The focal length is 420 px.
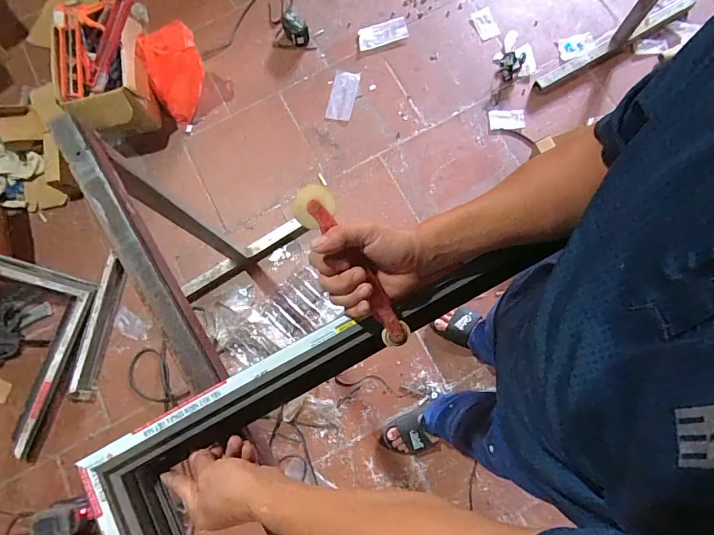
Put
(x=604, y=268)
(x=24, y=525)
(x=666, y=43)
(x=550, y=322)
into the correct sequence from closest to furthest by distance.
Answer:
(x=604, y=268), (x=550, y=322), (x=24, y=525), (x=666, y=43)

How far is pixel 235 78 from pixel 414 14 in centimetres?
71.3

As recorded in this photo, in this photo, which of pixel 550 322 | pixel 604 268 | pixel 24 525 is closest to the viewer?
pixel 604 268

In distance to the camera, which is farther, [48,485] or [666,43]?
[666,43]

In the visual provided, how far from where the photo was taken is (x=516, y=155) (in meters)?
1.46

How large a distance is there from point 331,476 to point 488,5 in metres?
1.75

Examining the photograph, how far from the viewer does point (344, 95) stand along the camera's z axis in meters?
1.51

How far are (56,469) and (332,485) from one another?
87.0cm

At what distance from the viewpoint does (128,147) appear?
1512mm

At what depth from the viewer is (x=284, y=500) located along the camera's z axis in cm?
39.7

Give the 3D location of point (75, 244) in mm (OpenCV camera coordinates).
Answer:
(-1005, -84, 1501)

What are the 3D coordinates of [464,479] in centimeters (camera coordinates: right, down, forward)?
(32.2, 64.0, 126.3)

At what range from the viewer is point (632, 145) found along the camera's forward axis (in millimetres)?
339

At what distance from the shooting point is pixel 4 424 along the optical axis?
1321 millimetres

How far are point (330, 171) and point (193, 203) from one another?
476 mm

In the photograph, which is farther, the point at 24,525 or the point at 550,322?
the point at 24,525

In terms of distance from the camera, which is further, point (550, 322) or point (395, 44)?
point (395, 44)

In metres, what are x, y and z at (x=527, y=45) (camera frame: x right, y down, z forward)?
(0.609, -0.792, 1.494)

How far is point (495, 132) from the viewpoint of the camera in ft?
4.86

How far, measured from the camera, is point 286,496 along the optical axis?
40.0 cm

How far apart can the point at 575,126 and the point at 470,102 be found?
37.2 centimetres

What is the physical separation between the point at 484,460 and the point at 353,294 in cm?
46.8

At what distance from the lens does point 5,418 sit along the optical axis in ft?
4.33
